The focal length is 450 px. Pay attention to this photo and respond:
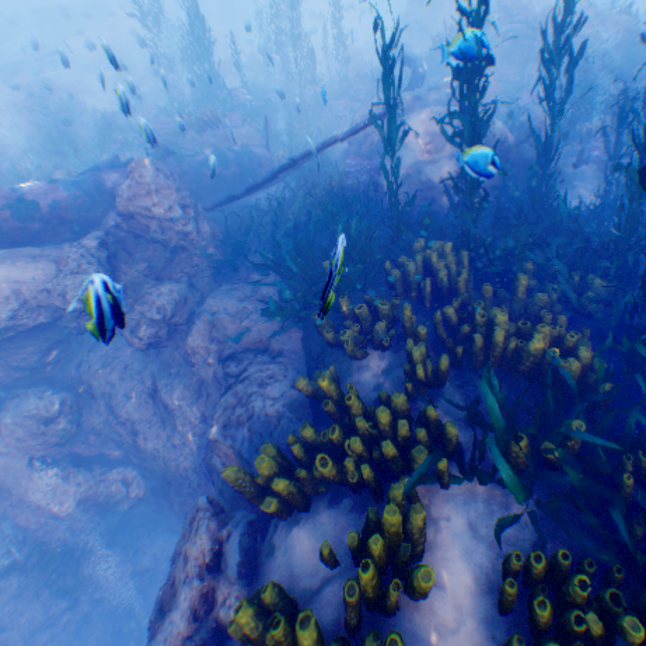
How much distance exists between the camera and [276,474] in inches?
170

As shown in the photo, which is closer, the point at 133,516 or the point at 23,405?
the point at 23,405

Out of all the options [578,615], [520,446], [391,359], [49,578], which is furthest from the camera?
[49,578]

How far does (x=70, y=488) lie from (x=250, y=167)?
30.1ft

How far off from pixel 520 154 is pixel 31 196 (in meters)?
11.5

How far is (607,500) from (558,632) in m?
1.28

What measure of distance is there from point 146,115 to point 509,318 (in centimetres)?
1905

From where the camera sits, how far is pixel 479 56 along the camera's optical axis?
5.12m

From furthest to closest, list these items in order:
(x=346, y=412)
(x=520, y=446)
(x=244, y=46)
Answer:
(x=244, y=46)
(x=346, y=412)
(x=520, y=446)

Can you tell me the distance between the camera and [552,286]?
588 centimetres

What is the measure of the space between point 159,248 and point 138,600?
10476mm

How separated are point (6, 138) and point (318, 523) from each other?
2373 cm

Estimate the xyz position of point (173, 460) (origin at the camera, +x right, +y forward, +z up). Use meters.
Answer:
(-2.87, 9.44, -2.63)

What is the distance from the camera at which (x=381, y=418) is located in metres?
4.18

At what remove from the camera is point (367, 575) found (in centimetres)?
326

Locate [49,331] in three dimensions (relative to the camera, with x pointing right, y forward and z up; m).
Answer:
(-5.85, 10.44, -0.11)

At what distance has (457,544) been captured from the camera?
12.7ft

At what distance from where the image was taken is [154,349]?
9.67 metres

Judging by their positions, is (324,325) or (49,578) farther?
(49,578)

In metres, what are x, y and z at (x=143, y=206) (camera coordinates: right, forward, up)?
(-3.45, 8.95, 2.31)

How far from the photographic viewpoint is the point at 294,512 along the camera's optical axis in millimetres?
4623

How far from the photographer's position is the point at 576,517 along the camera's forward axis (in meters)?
3.84

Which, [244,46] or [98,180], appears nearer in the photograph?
[98,180]
